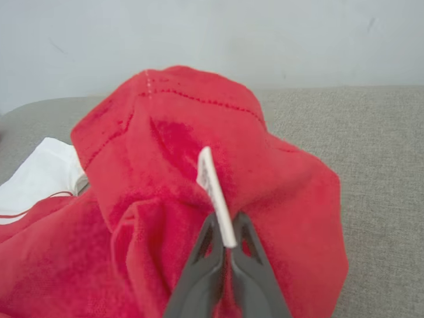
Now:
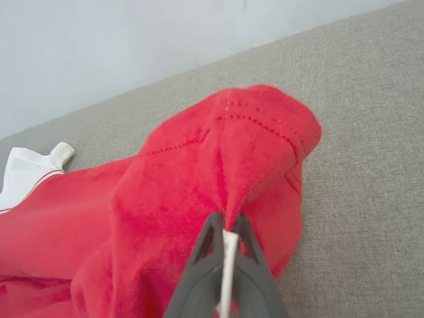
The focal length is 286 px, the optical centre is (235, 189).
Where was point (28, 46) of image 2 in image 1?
[102, 9]
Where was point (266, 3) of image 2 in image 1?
[394, 36]
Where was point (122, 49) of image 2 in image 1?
[205, 41]
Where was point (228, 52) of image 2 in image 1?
[326, 77]
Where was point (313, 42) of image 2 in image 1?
out of view
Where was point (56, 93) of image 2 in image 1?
[117, 66]
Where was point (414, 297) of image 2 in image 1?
out of view
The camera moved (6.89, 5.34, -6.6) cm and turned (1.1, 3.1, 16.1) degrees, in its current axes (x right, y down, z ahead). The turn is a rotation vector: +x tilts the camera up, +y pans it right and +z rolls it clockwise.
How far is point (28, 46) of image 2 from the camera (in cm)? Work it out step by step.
Same point in image 1: (102, 9)
Lens distortion: too large to triangulate
Estimated depth ≈ 49.7 cm
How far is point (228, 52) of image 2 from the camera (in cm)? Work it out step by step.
Same point in image 1: (326, 77)
Lens distortion: small
Without the rotation = (326, 77) rotated by (-1.1, -3.1, -16.1) degrees = (276, 66)
Disparity in x = 276 - 228 = 48 px
Pixels from centre = 276 - 235 = 41 px
Depth = (focal length * move right - pixels from centre * move ahead) / disparity = (286 * 6.89 - 41 * (-6.6)) / 48 = (1970.54 - (-270.6)) / 48 = 2241.14 / 48 = 46.7 cm
